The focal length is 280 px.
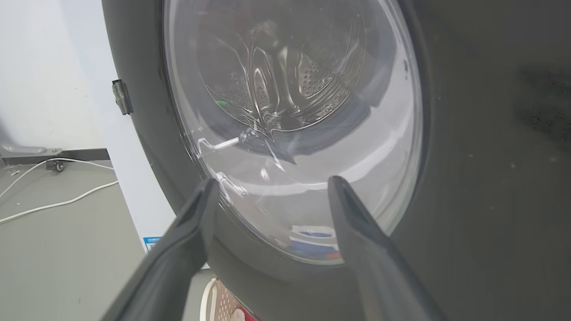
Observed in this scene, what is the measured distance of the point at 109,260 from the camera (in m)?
0.682

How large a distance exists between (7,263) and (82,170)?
42.7cm

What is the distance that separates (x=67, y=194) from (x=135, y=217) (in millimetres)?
581

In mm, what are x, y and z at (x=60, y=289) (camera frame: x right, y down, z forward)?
(-517, 297, 608)

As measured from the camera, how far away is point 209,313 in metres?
0.433

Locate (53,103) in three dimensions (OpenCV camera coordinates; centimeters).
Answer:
(-80.9, -20.0, 93.9)

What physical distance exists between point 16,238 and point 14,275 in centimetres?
15.3

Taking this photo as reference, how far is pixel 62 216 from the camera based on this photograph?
0.814 metres

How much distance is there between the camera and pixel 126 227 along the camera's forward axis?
2.549 ft

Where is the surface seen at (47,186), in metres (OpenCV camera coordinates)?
(-0.833, 0.090, 0.939)

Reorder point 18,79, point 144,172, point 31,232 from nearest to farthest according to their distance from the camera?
point 144,172 < point 31,232 < point 18,79

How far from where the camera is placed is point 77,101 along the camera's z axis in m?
0.949

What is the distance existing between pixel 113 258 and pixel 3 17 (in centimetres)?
79.1

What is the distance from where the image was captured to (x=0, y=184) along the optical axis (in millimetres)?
940

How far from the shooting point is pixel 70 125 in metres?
0.991

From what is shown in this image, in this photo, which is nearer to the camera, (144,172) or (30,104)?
(144,172)

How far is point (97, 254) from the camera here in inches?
27.34

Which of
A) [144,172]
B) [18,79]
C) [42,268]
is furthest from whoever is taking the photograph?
[18,79]

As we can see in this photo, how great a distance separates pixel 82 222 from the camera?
793mm

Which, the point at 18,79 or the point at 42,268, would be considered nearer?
the point at 42,268

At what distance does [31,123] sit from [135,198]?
0.813 m

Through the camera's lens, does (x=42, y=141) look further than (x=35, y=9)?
Yes

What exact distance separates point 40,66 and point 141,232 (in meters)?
0.748
